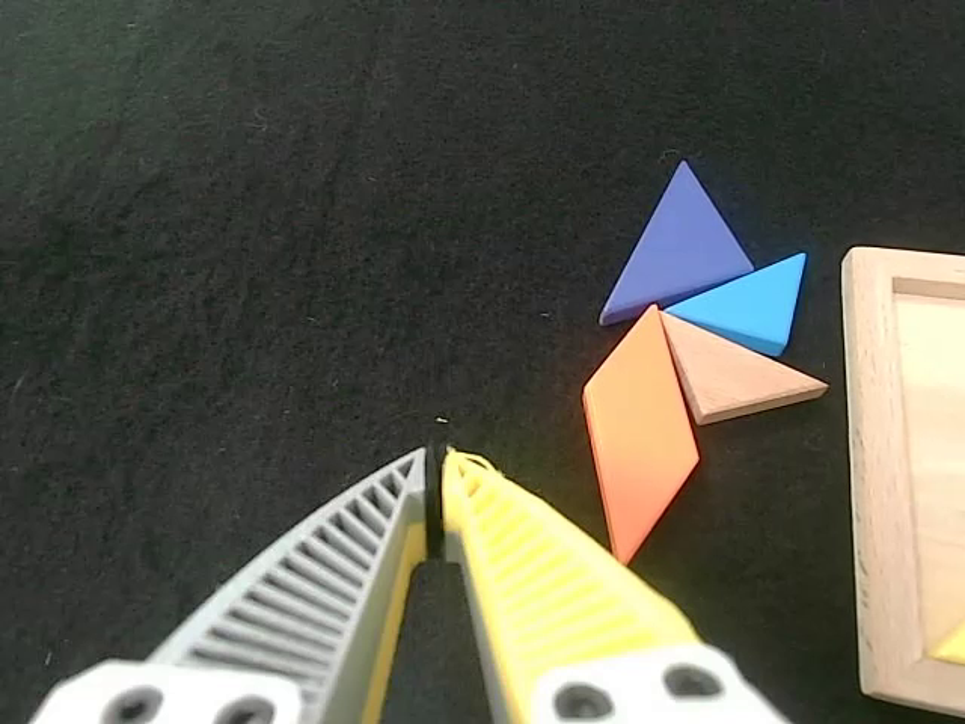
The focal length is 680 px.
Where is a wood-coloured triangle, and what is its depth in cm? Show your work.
Position in the image: (730, 377)
Edge pixels: (714, 421), (746, 348)
Span in the image = √((746 - 714)² + (421 - 348)²) = 80 px
True span ≈ 2.2 cm
Distance = focal length × true span / span in the image = 680 × 2.2 / 80 = 18.7 cm
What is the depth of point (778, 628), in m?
0.16
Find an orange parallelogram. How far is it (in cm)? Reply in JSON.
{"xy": [641, 430], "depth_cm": 17.2}
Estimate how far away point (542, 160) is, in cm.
23.2
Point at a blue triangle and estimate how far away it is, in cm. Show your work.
Position in the image: (747, 302)
Edge pixels: (734, 279), (765, 354)
Span in the image = √((765 - 734)² + (354 - 279)²) = 81 px
True span ≈ 2.3 cm
Distance = focal length × true span / span in the image = 680 × 2.3 / 81 = 19.3 cm
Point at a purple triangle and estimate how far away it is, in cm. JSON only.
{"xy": [680, 243], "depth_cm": 20.2}
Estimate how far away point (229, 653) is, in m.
0.08
